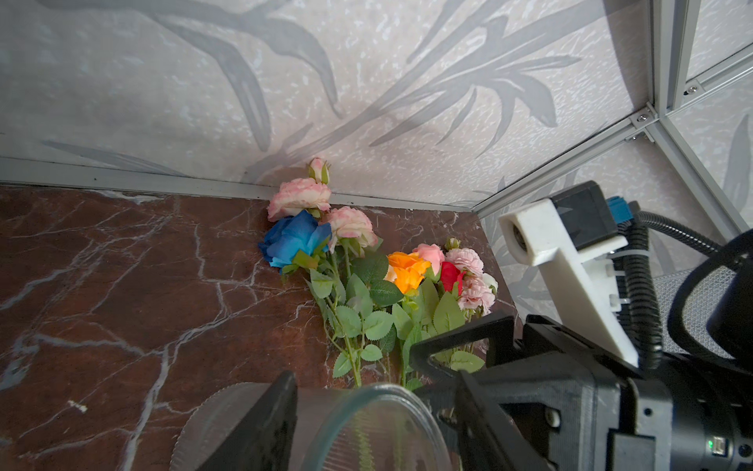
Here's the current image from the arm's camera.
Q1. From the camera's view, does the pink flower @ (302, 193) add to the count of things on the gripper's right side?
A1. no

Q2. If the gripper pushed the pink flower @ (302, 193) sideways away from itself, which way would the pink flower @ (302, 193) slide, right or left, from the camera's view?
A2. left

